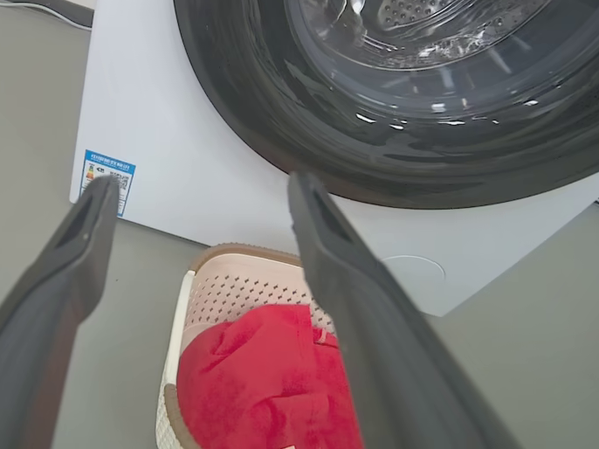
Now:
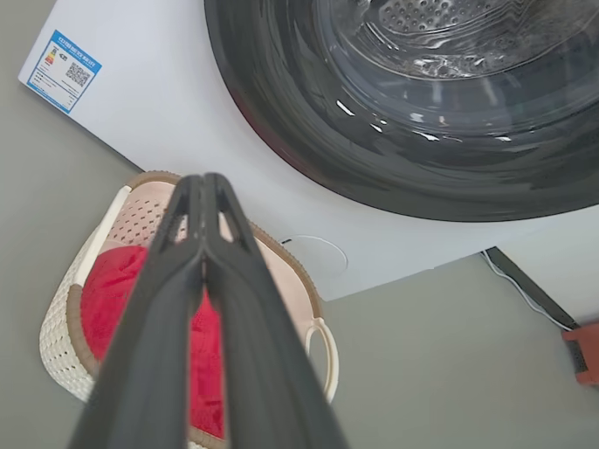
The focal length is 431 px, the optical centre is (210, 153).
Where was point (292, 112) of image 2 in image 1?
[322, 144]
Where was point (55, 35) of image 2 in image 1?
[87, 154]
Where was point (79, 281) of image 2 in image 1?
[171, 380]
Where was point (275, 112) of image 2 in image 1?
[306, 150]
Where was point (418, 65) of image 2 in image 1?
[422, 56]
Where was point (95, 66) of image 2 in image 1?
[130, 168]
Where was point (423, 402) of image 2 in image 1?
[597, 392]
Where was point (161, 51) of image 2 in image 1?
[180, 132]
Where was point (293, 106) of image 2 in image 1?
[321, 138]
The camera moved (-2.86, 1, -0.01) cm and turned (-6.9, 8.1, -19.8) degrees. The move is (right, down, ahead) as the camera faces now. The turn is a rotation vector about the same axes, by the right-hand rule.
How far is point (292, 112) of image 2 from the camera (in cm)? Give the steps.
Match in image 1: (322, 144)
Lens distortion: small
With the camera's turn undone = (322, 144) rotated by (6.9, -8.1, 19.8) degrees = (266, 121)
Parallax in x = 266 - 292 = -26 px
Pixels from centre = 266 - 210 = 56 px
Depth = (focal length * move right - pixels from centre * move ahead) / parallax = (431 * (-2.86) - 56 * (-0.01)) / (-26) = (-1232.66 - (-0.56)) / (-26) = -1232.1 / (-26) = 47.4 cm
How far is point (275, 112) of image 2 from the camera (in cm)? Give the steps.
Match in image 1: (306, 150)
Lens distortion: small
With the camera's turn undone = (306, 150) rotated by (6.9, -8.1, 19.8) degrees = (249, 121)
Parallax in x = 249 - 275 = -26 px
Pixels from centre = 249 - 210 = 39 px
Depth = (focal length * move right - pixels from centre * move ahead) / parallax = (431 * (-2.86) - 39 * (-0.01)) / (-26) = (-1232.66 - (-0.39)) / (-26) = -1232.27 / (-26) = 47.4 cm
